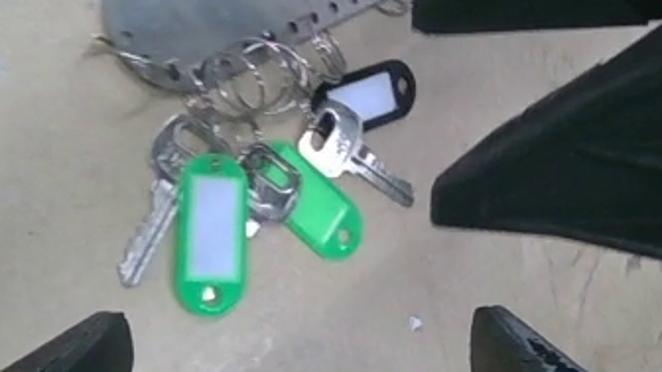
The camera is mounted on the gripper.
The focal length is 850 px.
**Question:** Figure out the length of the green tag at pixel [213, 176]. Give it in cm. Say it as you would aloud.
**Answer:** five centimetres

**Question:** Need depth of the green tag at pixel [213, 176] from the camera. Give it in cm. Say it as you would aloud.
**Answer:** twenty-five centimetres

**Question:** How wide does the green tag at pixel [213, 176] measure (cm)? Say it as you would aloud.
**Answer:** two centimetres

